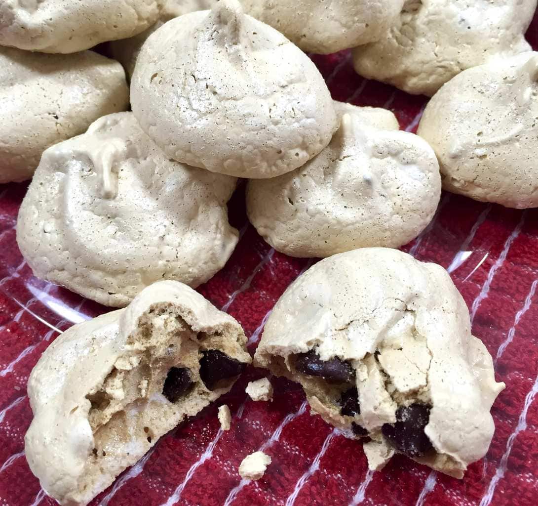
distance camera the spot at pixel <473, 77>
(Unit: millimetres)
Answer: About 160 mm from the camera.
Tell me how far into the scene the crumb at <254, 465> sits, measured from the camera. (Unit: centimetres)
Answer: About 14.6 cm.
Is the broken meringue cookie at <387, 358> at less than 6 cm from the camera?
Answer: no
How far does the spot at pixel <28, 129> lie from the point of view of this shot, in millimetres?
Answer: It's 155 mm away.
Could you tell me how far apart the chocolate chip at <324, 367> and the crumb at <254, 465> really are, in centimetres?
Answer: Estimated: 2.5 cm.
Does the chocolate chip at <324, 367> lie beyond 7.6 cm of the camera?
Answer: yes
